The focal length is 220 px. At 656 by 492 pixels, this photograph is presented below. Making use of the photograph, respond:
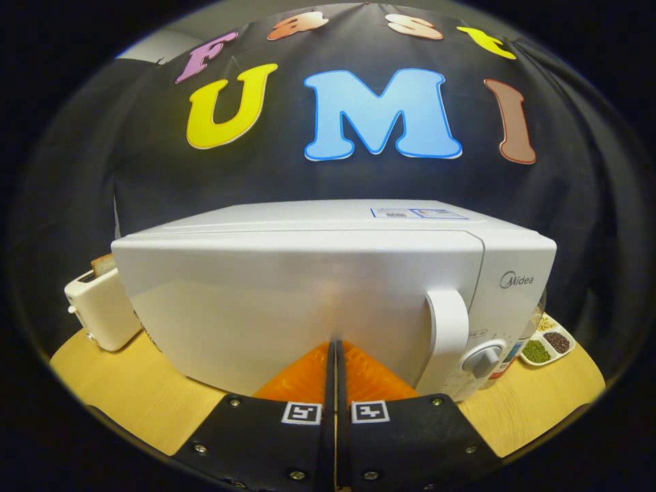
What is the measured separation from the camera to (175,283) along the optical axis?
13.9 centimetres

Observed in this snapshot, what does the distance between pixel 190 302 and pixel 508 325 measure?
0.790ft

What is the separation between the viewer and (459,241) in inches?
4.22

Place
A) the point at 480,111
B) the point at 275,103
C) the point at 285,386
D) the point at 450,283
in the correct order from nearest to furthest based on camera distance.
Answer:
1. the point at 285,386
2. the point at 450,283
3. the point at 480,111
4. the point at 275,103

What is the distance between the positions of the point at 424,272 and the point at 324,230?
6.3cm

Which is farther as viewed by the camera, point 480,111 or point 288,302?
point 480,111

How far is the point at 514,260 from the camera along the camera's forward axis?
0.100m

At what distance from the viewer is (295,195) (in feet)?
1.640

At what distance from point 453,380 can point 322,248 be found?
0.594 feet

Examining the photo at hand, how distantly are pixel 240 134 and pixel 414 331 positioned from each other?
1.956 ft

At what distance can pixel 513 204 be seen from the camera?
0.387 meters

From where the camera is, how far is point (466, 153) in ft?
1.255

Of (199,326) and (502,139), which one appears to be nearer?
(199,326)

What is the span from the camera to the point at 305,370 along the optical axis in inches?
3.98

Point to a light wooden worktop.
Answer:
[121,389]

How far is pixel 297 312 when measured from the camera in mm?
129

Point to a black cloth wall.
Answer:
(121,171)

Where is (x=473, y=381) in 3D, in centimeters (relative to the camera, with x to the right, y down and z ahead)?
(14.2, 15.2, 14.4)

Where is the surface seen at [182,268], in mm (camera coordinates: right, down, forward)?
(-102, 16, 133)
